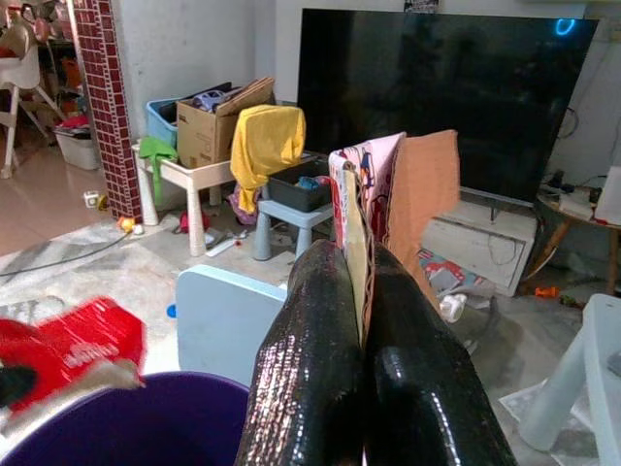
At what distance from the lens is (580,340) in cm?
88.4

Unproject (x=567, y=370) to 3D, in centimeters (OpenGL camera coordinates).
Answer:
(60.4, -33.0, -91.7)

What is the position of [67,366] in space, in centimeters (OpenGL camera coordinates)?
(-16.5, -9.5, -27.3)

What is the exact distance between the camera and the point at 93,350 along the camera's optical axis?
11.59 inches

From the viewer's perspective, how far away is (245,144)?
1.528 meters

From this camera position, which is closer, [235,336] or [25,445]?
[25,445]

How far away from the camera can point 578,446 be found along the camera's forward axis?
3.403ft

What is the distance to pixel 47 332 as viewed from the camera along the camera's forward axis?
29.4cm

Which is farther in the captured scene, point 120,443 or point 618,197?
point 618,197

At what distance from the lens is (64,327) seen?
30.4 centimetres

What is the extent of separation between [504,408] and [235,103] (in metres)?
1.422

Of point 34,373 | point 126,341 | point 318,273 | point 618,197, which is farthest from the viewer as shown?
point 618,197

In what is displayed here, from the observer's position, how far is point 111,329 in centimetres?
31.8

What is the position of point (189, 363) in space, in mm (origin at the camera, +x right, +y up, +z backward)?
(-180, -207, -605)

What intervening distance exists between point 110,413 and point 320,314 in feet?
1.500

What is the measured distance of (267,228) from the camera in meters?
1.711

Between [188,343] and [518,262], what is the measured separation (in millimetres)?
1366

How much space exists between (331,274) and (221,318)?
51.5 cm

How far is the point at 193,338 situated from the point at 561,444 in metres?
1.028

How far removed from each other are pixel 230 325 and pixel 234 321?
0.034 feet

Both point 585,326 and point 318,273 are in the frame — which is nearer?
point 318,273

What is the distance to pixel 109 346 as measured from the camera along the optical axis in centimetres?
30.6

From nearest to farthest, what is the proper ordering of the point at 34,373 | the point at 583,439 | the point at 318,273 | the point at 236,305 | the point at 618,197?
the point at 318,273 < the point at 34,373 < the point at 236,305 < the point at 583,439 < the point at 618,197
